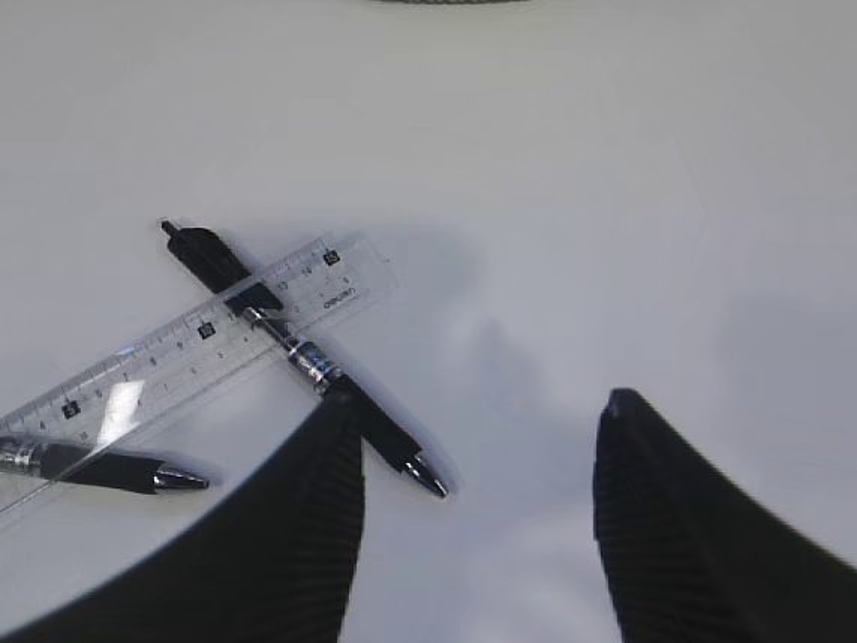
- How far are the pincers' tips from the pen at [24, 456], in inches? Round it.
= 8
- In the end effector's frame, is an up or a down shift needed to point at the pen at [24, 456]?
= down
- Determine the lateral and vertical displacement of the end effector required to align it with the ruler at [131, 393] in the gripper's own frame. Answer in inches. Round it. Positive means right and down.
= (-5, 3)
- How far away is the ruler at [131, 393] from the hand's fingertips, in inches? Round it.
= 7
